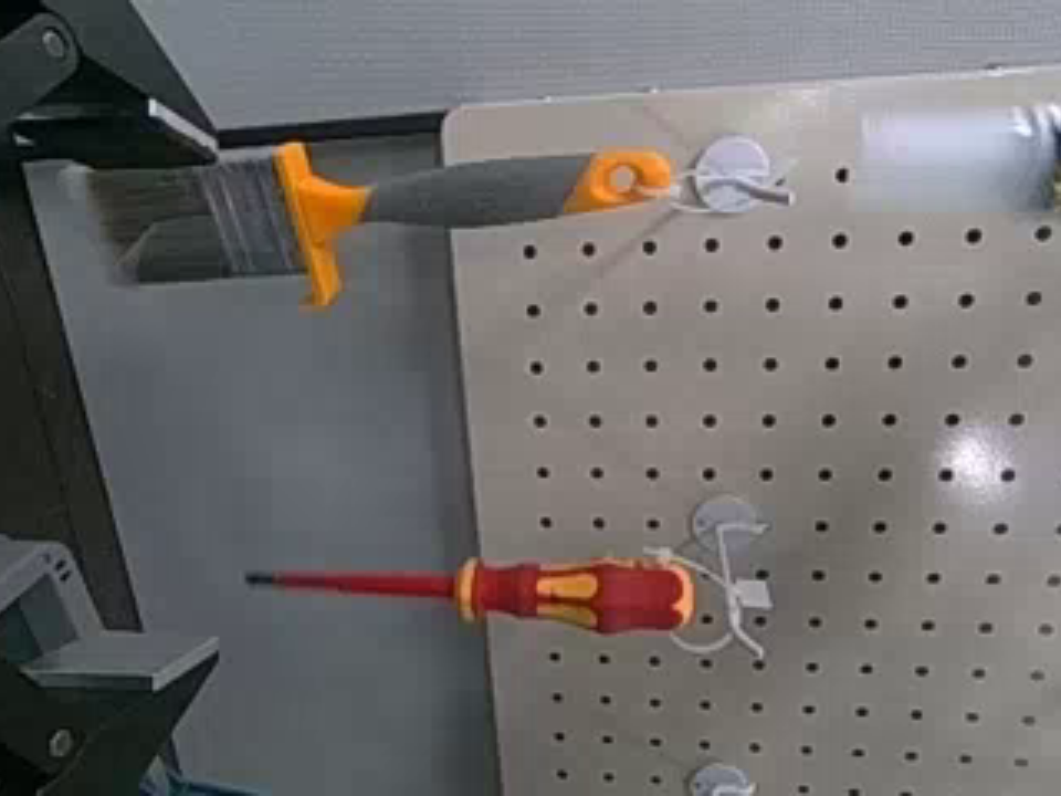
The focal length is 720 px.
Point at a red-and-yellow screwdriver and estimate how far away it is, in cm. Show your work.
Location: (611, 595)
Edges: (469, 562), (469, 618)
Size in pixels = 618 - 562 = 56 px
Physical size ~ 2.5 cm
Depth = focal length * physical size / size in pixels = 720 * 2.5 / 56 = 32.1 cm
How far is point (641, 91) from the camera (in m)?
0.35
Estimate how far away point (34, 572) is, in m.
0.25
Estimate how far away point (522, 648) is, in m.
0.42
